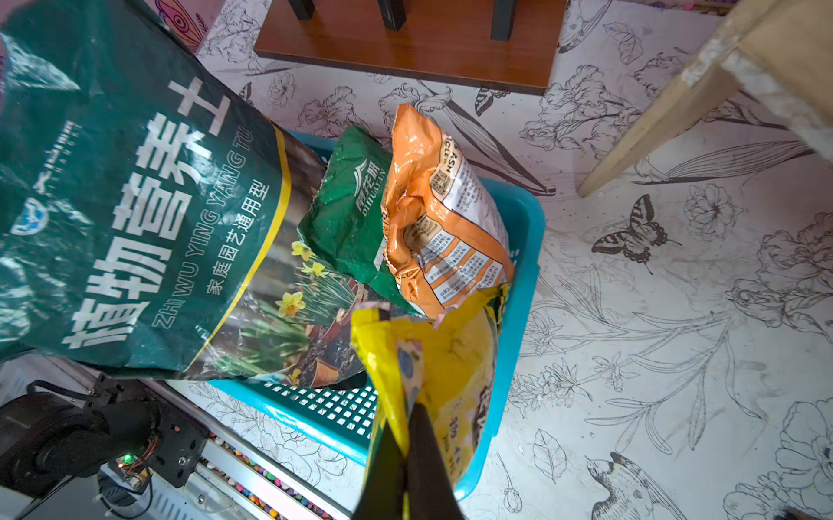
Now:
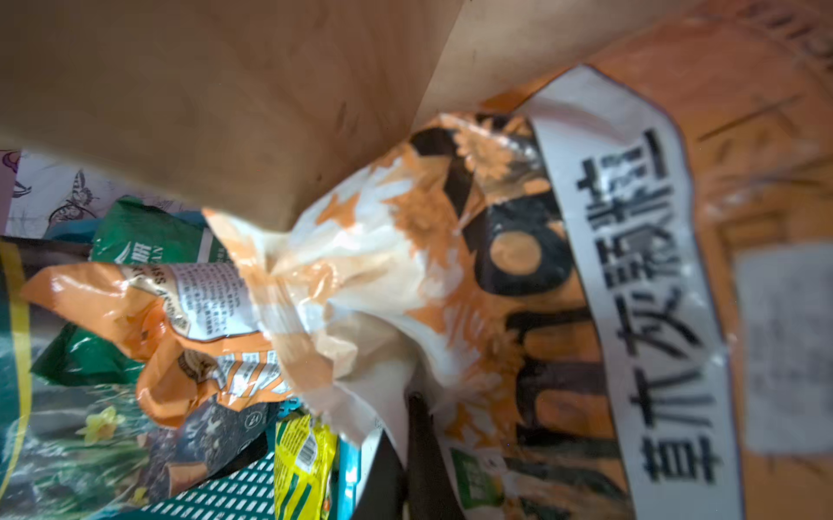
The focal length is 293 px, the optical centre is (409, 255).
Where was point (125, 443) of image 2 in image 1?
[299, 326]
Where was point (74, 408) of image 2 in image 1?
[281, 281]
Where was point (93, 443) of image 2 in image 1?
[282, 316]
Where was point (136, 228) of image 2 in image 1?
[369, 150]
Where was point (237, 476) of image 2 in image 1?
[345, 394]
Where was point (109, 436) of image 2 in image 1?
[292, 316]
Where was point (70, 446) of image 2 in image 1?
[269, 311]
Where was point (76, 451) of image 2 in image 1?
[271, 317]
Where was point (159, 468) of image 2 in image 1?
[311, 359]
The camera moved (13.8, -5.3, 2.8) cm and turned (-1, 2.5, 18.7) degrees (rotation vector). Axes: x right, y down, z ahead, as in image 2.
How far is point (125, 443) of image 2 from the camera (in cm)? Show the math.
Match in image 1: (299, 326)
Lens distortion: small, but non-square pixels can throw off triangulation
Depth: about 23.0 cm
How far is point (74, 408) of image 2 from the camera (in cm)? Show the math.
Match in image 1: (281, 281)
Lens distortion: small, but non-square pixels can throw off triangulation
Depth: about 21.4 cm
